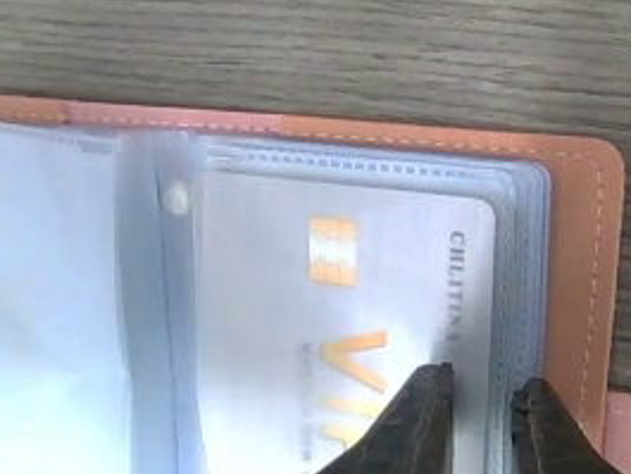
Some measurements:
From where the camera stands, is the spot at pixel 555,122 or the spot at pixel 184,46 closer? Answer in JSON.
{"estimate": "spot at pixel 555,122"}
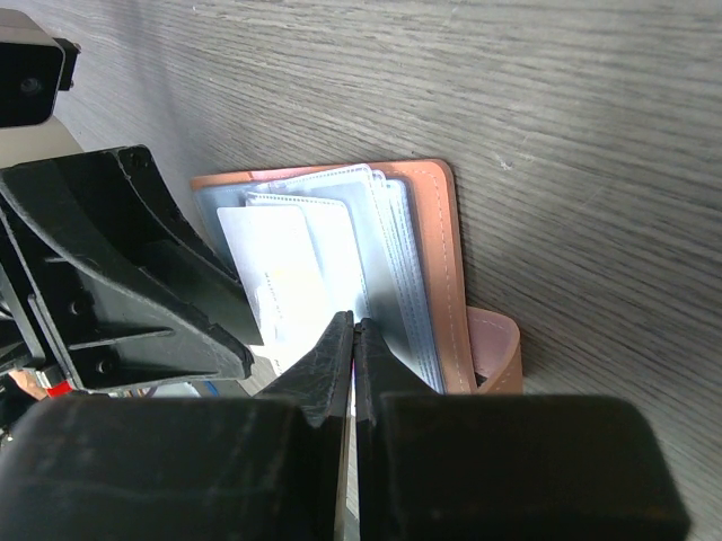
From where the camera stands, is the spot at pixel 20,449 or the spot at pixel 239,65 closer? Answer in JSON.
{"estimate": "spot at pixel 20,449"}
